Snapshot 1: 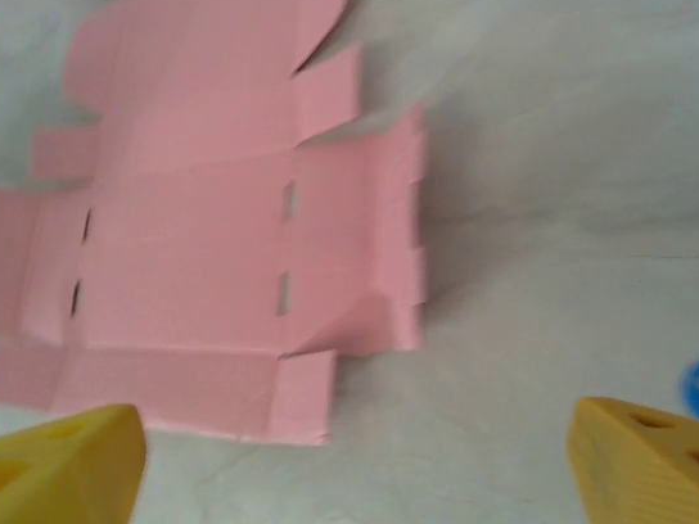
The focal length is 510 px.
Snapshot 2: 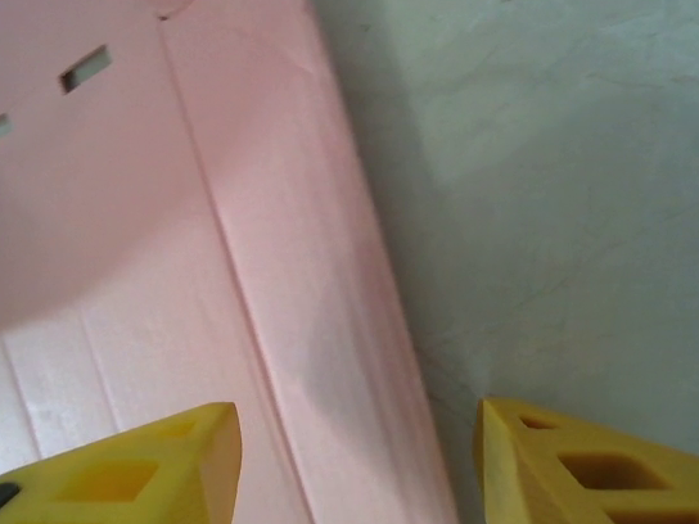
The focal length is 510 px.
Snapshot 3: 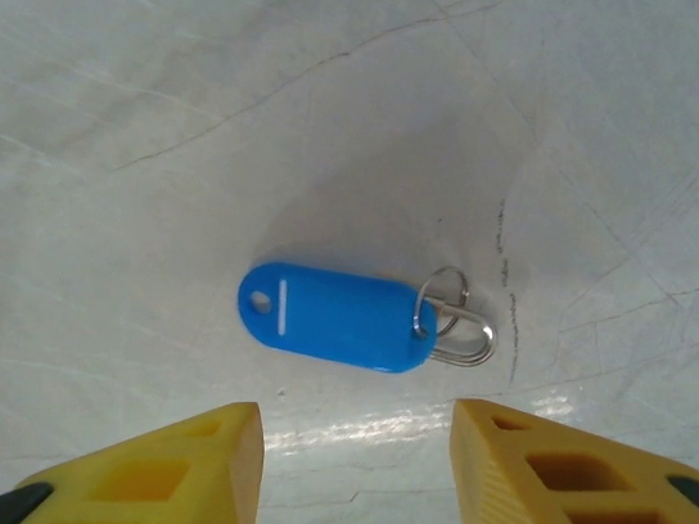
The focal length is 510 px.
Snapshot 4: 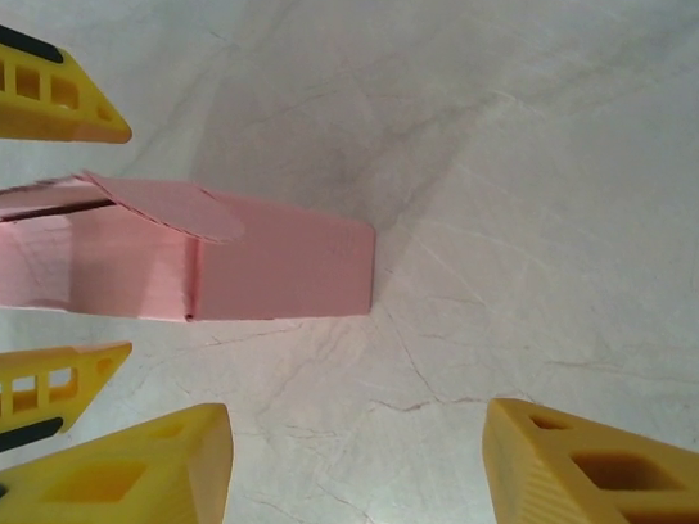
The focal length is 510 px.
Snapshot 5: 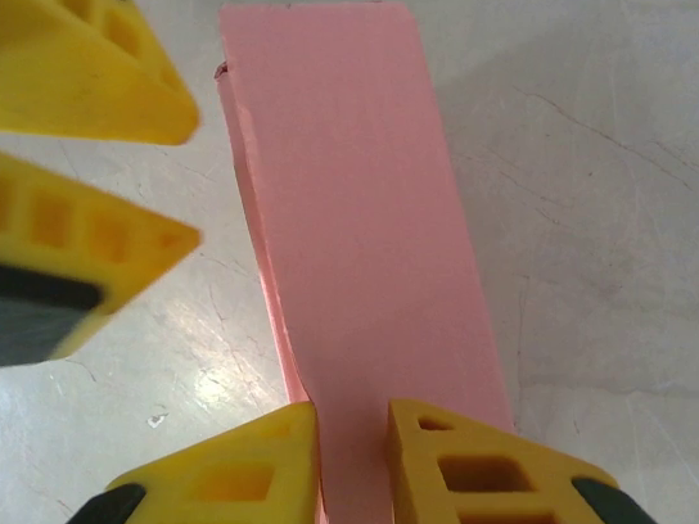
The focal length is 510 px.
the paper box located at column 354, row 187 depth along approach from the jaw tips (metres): 0.022
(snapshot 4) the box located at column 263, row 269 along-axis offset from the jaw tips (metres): 0.086
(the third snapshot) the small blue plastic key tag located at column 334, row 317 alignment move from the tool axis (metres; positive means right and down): (-0.005, -0.004)
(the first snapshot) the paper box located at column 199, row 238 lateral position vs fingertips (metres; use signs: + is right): -0.080
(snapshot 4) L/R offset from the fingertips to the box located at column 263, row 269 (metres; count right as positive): -0.031
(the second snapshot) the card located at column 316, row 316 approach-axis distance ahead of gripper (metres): 0.023
